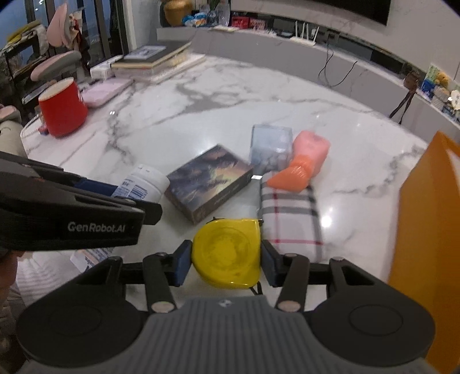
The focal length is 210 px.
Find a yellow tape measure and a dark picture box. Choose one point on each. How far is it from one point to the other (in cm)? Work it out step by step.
Yellow tape measure: pixel (227, 253), depth: about 11.6 cm
Dark picture box: pixel (207, 184), depth: about 19.9 cm
Difference across the image: about 4.7 cm
Depth difference = 19.9 - 11.6 = 8.3 cm
Total distance = sqrt(difference across the image^2 + depth difference^2) = sqrt(4.7^2 + 8.3^2) = 9.5 cm
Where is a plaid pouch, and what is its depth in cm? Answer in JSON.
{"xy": [290, 219], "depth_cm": 17.5}
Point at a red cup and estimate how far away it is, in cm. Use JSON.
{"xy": [62, 109], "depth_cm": 23.7}
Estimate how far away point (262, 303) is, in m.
0.056
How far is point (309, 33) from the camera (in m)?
1.007
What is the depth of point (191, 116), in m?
0.294
